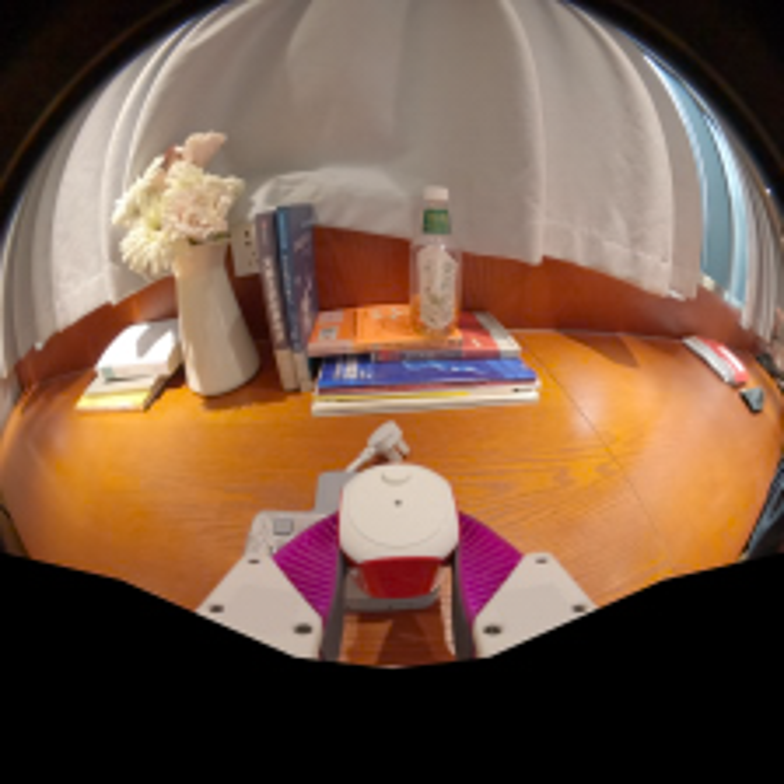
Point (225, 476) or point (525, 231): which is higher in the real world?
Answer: point (525, 231)
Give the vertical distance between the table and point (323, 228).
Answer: 196mm
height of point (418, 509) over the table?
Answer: 125mm
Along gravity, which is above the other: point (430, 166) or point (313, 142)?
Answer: point (313, 142)
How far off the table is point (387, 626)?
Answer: 0mm
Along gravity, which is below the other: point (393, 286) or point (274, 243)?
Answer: point (393, 286)
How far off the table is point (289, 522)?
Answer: 35mm
